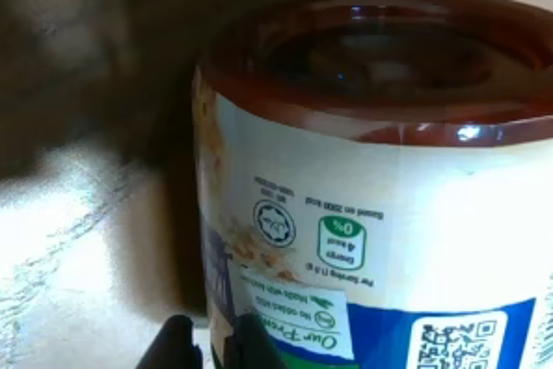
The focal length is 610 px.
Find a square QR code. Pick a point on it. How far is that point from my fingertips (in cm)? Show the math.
Where the fingertips would meet: at (205, 347), depth ≈ 9.5 cm
Square QR code: at (453, 340), depth ≈ 8.8 cm
Ahead = object depth - fingertip depth = 8.8 - 9.5 = -0.7 cm
Right of the fingertips ≈ 3.6 cm
Down from the fingertips ≈ -0.3 cm
Straight-line distance = sqrt(ahead^2 + right^2 + down^2) = sqrt((-0.7)^2 + 3.6^2 + (-0.3)^2) = 3.7 cm
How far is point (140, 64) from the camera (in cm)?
11.3
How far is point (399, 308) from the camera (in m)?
0.086
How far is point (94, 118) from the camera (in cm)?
11.2
